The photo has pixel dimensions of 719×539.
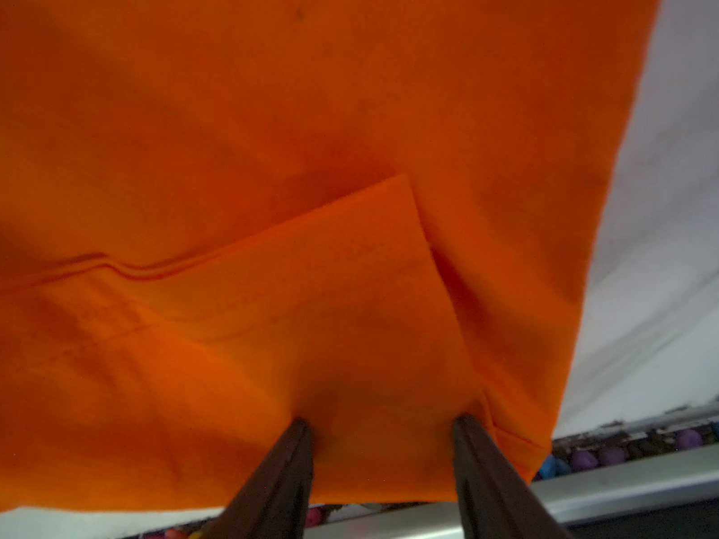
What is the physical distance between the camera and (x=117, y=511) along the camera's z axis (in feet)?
0.387

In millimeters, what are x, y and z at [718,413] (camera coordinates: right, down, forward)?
(119, 45, 92)

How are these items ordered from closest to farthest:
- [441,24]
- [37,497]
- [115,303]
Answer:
1. [441,24]
2. [115,303]
3. [37,497]

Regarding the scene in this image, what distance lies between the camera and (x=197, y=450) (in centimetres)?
11.0

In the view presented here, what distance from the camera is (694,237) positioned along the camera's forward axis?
0.250 ft

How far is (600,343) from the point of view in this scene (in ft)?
0.287

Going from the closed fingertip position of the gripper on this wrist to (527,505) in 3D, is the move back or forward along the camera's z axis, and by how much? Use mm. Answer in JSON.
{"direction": "back", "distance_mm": 34}

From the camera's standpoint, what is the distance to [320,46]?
65 millimetres

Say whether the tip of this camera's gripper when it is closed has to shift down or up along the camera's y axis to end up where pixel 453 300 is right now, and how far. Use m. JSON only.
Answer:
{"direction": "up", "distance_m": 0.041}

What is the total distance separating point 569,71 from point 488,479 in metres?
0.092

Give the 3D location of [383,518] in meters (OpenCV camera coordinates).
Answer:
(0.011, 0.096, 0.126)

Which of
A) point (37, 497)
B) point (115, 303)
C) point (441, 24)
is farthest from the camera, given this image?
point (37, 497)

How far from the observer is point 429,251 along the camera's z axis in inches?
3.19

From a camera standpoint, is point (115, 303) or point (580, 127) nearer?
point (580, 127)

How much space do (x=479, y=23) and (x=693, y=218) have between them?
75 millimetres

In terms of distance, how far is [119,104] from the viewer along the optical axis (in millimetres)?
72

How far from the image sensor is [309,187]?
77 millimetres

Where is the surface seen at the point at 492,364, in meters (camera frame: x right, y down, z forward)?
(0.041, 0.027, 0.091)

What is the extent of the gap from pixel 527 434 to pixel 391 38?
0.112 m

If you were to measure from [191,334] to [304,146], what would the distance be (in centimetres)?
6.2

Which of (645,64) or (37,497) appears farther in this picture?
(37,497)

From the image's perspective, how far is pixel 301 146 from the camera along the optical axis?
0.073 m

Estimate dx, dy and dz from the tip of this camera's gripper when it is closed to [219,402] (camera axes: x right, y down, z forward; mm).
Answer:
(-54, -8, 9)

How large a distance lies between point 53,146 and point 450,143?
0.302ft

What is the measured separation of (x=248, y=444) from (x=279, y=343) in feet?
0.141

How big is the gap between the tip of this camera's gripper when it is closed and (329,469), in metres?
0.023
